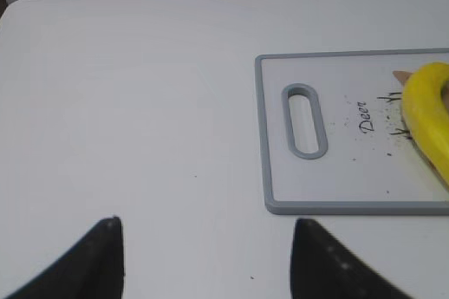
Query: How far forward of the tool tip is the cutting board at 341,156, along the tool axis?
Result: Approx. 291 millimetres.
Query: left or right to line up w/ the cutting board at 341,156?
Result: Easy: right.
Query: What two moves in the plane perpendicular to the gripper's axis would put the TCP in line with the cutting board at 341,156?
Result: Shift 139 millimetres right and 94 millimetres down.
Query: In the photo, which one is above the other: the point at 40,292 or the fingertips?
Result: In the photo, the fingertips are above the point at 40,292.
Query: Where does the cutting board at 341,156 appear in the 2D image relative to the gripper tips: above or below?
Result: In the 2D image, the cutting board at 341,156 is above the gripper tips.
